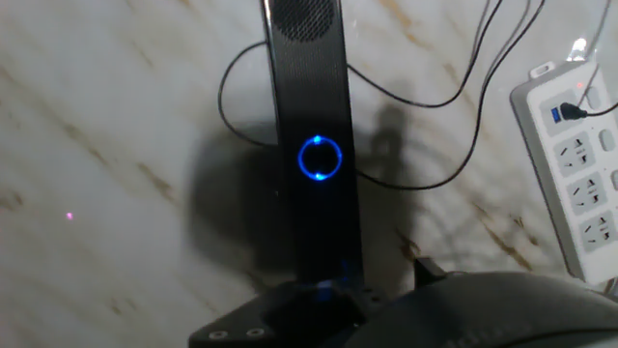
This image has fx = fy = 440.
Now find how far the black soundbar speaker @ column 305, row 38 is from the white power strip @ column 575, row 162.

The real-world distance between the white power strip @ column 575, row 162 and the black soundbar speaker @ column 305, row 38 is approximately 0.272 metres.

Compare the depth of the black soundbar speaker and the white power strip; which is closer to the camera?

Comparing the black soundbar speaker with the white power strip, the nearer to the camera is the black soundbar speaker.

